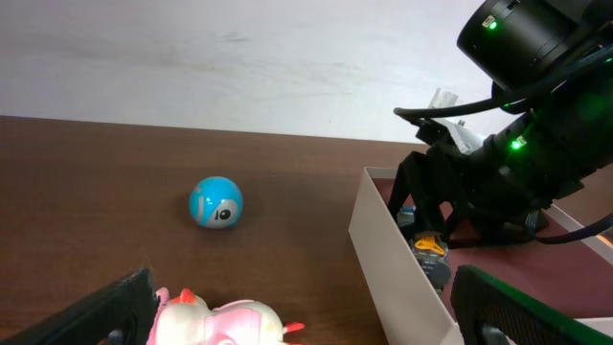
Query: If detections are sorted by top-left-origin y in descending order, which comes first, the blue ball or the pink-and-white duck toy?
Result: the pink-and-white duck toy
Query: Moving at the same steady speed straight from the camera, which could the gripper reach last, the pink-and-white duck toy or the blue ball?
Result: the blue ball
